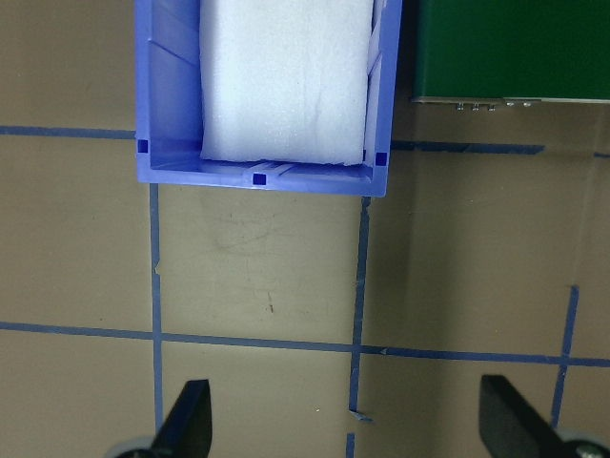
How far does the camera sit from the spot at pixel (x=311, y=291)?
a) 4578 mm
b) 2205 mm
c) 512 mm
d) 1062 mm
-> c) 512 mm
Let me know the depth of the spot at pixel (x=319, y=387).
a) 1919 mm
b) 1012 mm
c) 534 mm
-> c) 534 mm
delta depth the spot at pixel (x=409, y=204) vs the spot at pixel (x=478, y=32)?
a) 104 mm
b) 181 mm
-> a) 104 mm
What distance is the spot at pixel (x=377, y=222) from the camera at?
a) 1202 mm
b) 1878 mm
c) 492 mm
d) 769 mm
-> c) 492 mm
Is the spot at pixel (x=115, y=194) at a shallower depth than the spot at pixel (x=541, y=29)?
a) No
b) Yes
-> a) No
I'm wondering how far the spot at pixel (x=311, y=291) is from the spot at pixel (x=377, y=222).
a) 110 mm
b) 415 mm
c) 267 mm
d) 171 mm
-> a) 110 mm
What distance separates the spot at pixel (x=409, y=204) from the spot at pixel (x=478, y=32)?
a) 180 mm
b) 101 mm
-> a) 180 mm
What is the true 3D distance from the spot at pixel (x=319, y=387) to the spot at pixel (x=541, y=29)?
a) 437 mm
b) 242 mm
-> a) 437 mm
